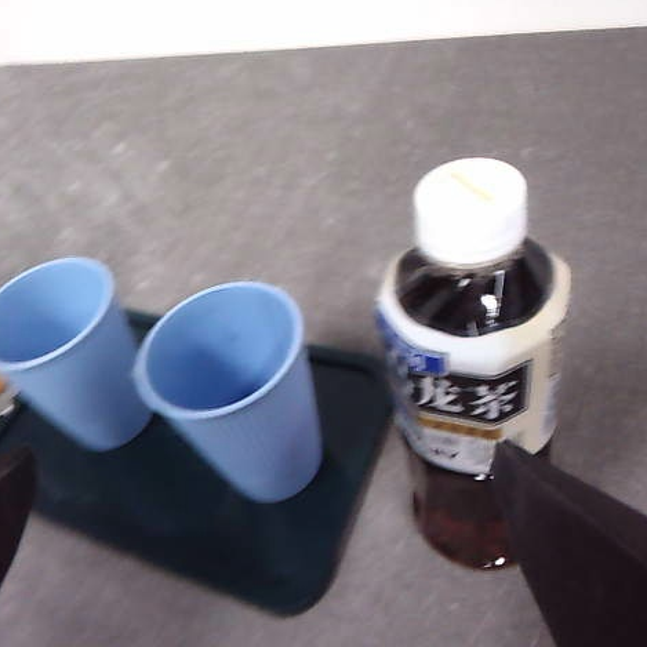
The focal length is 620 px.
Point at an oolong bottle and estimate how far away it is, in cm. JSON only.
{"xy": [476, 357], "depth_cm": 19.7}
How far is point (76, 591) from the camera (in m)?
0.35
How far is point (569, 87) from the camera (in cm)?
54.6
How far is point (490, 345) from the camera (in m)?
0.19
